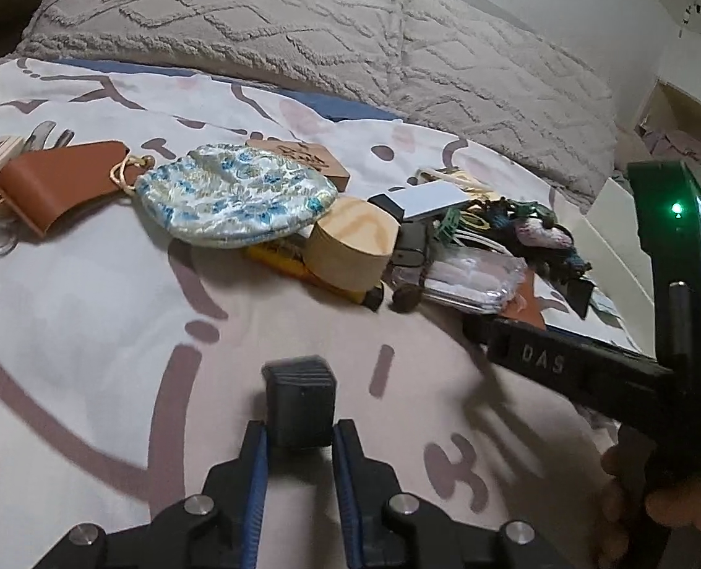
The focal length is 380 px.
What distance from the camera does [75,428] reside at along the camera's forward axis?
0.301ft

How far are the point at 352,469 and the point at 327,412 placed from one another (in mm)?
25

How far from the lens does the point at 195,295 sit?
0.158 meters

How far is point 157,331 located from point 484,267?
0.202 meters

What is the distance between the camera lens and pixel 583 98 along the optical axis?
74.9 centimetres

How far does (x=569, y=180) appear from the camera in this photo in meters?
0.761

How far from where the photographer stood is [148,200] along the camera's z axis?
7.10 inches

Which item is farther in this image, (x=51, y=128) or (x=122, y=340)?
(x=51, y=128)

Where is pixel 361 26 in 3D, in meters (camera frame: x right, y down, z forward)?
(0.036, -0.466, 0.569)

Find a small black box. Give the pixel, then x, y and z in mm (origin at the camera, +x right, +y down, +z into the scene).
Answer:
[299,402], at (-15, 34, 106)

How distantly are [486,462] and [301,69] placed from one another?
579 millimetres

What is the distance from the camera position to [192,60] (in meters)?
0.470

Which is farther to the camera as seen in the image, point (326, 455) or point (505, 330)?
point (505, 330)

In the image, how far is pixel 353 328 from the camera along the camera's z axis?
183 millimetres

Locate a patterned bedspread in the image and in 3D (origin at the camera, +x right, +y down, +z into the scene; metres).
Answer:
[9,356], at (-0.123, 0.022, 0.095)

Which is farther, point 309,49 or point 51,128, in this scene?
point 309,49

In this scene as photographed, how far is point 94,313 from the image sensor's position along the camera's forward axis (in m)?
0.127

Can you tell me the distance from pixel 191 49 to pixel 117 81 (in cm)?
20.9

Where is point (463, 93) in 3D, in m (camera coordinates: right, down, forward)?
(0.231, -0.378, 0.659)
